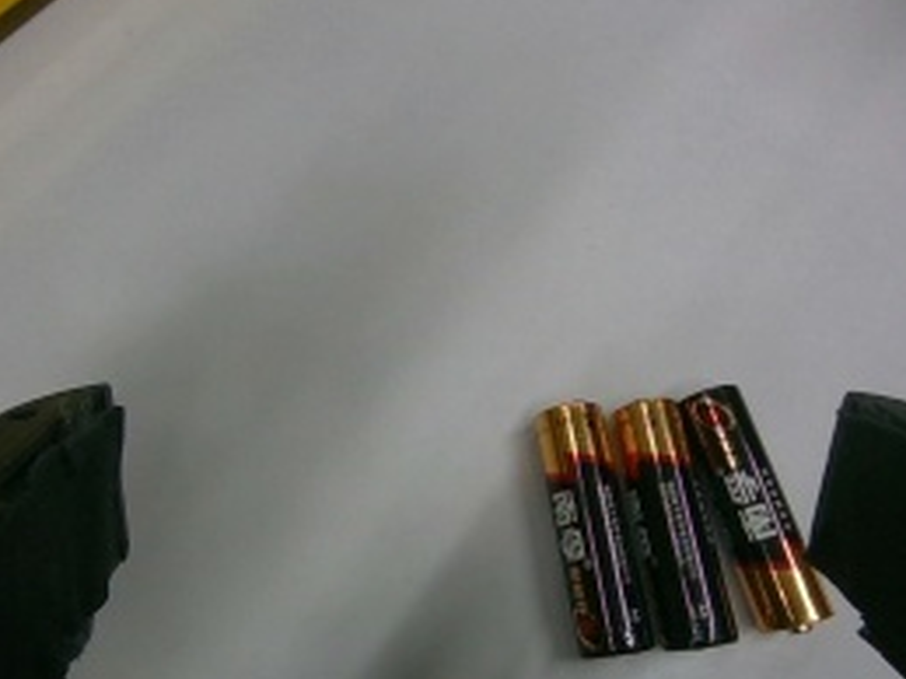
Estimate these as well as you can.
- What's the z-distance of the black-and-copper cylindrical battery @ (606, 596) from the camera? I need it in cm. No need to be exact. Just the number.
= 14
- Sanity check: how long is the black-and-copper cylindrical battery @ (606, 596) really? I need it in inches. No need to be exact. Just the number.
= 2
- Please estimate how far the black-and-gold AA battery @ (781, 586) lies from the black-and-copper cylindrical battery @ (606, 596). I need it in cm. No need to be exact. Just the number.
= 3
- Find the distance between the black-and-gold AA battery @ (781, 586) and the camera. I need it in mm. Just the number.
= 143
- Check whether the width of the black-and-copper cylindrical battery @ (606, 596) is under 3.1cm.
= Yes
